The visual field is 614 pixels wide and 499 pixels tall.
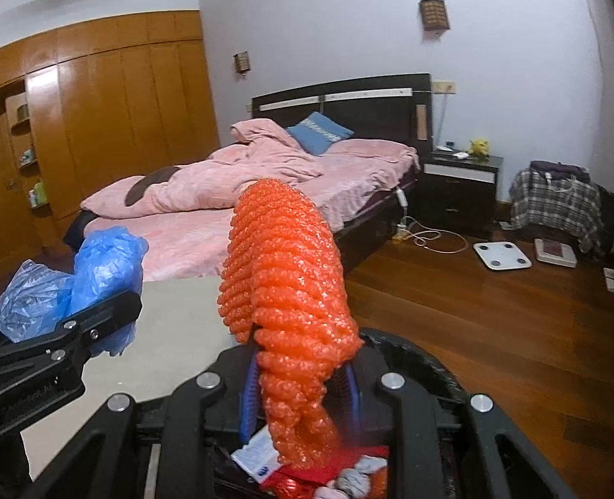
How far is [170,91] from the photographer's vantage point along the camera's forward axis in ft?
9.675

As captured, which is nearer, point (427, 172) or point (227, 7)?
point (427, 172)

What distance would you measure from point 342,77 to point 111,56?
2552 mm

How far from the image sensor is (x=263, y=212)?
0.468 feet

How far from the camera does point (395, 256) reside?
1596mm

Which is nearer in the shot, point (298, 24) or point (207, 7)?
point (298, 24)

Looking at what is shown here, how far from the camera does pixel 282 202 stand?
0.466 feet

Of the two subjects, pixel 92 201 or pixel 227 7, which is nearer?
pixel 92 201

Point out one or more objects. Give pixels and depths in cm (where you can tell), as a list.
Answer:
- bin (416, 352): 35.8 cm
- orange net (284, 284)

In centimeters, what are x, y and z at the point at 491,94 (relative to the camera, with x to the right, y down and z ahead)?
(122.1, -101.8, 148.7)

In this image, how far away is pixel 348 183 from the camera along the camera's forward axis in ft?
4.722

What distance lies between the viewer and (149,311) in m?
0.547

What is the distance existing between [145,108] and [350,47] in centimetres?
234.8

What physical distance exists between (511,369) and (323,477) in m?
0.857

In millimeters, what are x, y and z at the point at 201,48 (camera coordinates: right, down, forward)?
(-1344, -2596, 3026)

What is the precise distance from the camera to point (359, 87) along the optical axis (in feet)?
6.852

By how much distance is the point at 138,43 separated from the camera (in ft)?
7.931

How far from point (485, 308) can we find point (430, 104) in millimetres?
1441
